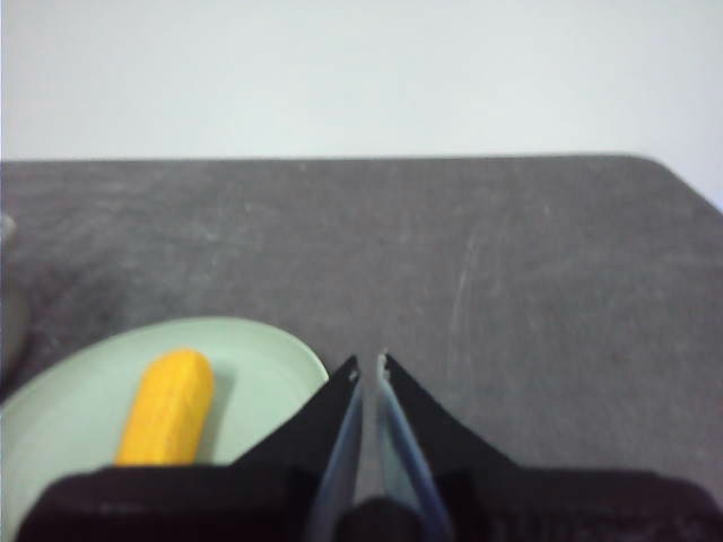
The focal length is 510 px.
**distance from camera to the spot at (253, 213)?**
0.608 metres

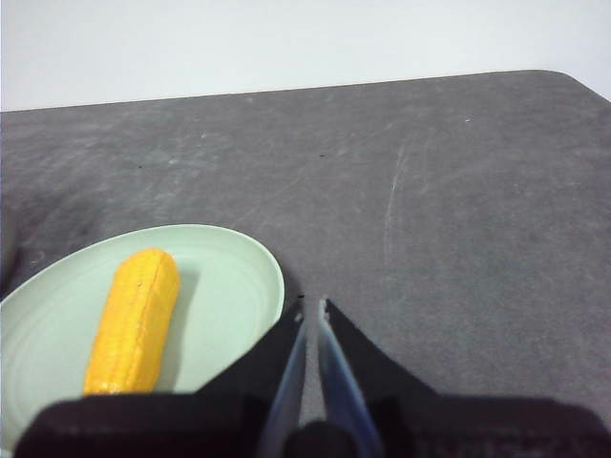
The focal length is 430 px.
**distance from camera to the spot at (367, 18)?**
0.684 metres

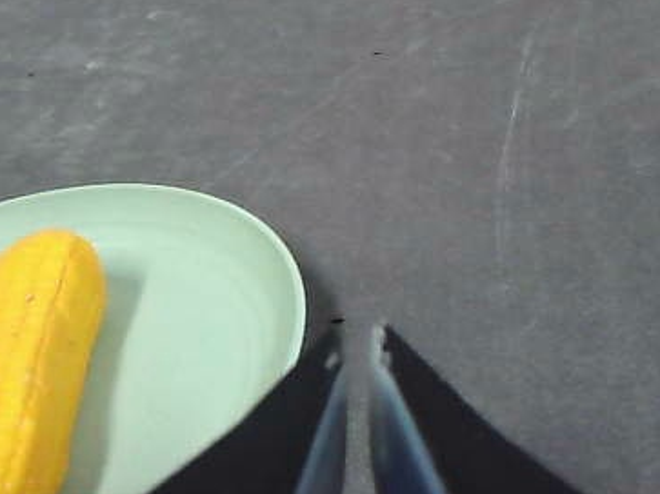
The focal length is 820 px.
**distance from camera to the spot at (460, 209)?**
0.364 metres

